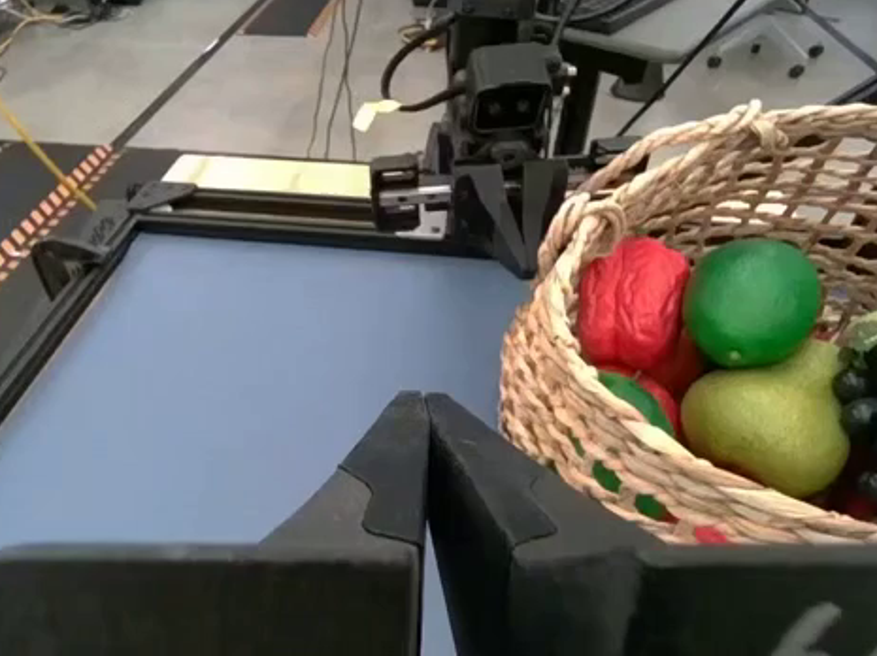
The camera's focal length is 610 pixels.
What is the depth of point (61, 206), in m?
2.318
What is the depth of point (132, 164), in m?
2.563
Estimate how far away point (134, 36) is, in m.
3.792
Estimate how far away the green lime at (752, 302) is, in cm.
35.9
